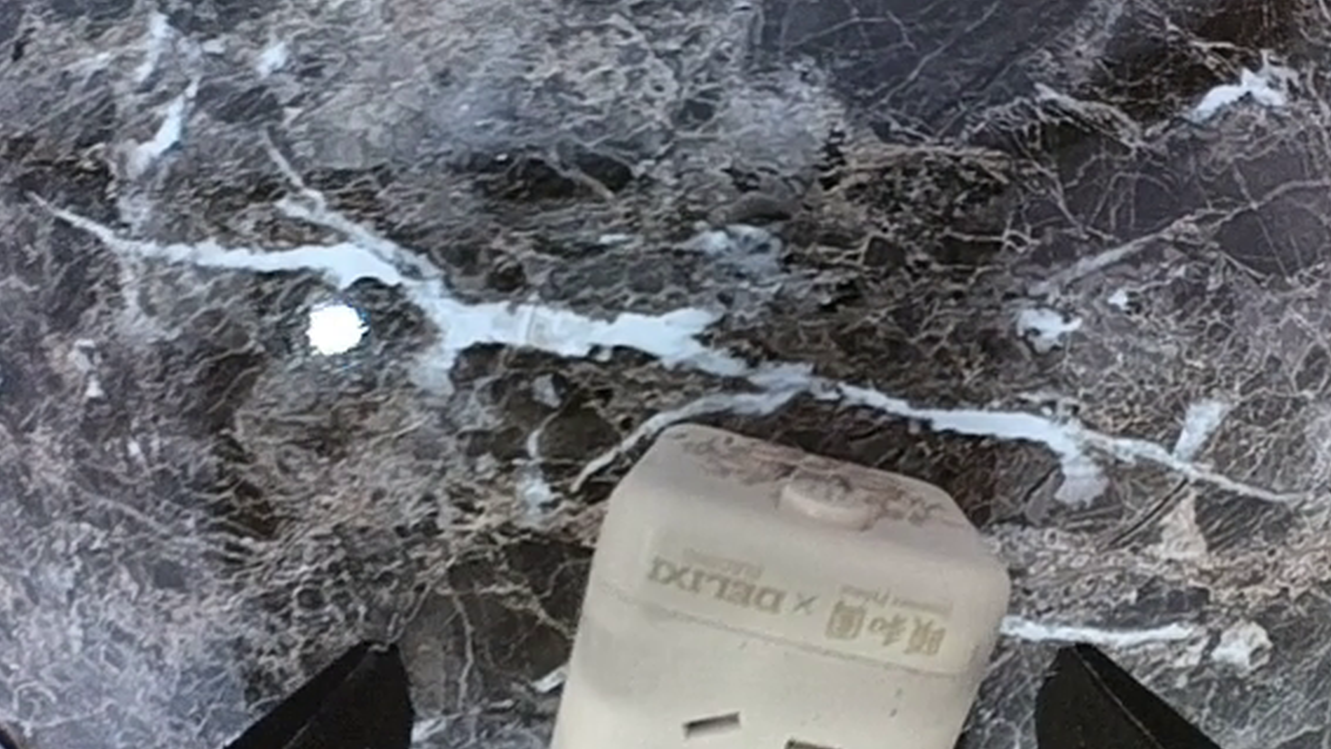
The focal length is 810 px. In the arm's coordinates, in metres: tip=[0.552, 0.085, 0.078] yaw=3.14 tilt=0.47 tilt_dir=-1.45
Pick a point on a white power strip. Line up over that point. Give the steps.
White power strip: at (796, 611)
Where the gripper would land: (728, 687)
Error right in the picture ≈ 0.009 m
Error up in the picture ≈ 0.011 m
Picture right, in the arm's axes = (cos(yaw), sin(yaw)) = (cos(3.14), sin(3.14)) = (-1.000, 0.002)
Picture up, in the arm's axes = (-sin(yaw), cos(yaw)) = (-0.002, -1.000)
Move = error right · picture right + error up · picture up = 0.009 · (-1.000, 0.002) + 0.011 · (-0.002, -1.000) = (-0.009, -0.011) m
Goal = tip + move = (0.552, 0.085) + (-0.009, -0.011) = (0.543, 0.074) m
Length of the move = √((-0.009)² + (-0.011)²) = 0.014 m
Lined up to begin with (within 0.02 m)? 0.014 < 0.02, so yes
